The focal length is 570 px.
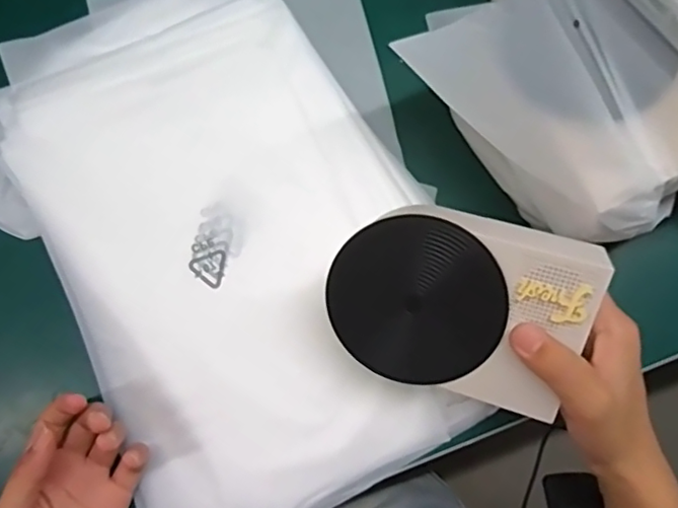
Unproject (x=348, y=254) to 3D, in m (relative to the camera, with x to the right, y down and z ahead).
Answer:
(0.004, 0.000, 0.322)

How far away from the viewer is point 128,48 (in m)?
0.404

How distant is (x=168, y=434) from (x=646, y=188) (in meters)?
0.311

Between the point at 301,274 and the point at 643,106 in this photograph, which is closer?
the point at 643,106

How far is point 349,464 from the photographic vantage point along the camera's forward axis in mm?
362

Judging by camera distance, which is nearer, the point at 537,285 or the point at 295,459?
the point at 537,285

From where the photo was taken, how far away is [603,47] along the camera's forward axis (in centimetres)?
33.2

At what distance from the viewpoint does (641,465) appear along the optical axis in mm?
322

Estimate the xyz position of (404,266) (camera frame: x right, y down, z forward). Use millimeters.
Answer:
(36, 7, 323)

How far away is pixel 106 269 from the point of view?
37.5cm

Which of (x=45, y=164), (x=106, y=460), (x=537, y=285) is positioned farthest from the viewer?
(x=45, y=164)

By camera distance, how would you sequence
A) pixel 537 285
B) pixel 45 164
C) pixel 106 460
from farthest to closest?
pixel 45 164 > pixel 106 460 > pixel 537 285

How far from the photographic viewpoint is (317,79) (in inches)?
16.19

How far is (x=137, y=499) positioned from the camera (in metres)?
0.350

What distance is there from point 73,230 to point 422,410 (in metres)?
0.260

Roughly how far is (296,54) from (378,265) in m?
0.183

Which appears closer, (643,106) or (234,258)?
(643,106)

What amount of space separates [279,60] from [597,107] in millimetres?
212

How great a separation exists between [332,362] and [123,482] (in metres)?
0.150

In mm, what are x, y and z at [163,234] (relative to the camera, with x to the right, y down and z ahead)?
(-119, -13, 379)

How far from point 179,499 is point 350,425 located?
0.385ft

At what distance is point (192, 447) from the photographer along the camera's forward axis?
1.171 feet

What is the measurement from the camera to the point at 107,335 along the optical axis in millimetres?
369
